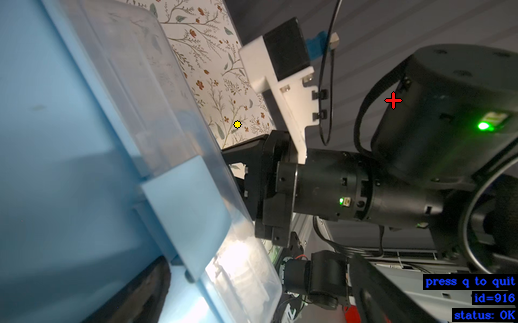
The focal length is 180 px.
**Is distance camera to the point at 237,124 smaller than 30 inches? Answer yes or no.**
Yes.

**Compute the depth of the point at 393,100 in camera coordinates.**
4.3 inches.

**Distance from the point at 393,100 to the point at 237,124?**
13.2 inches.

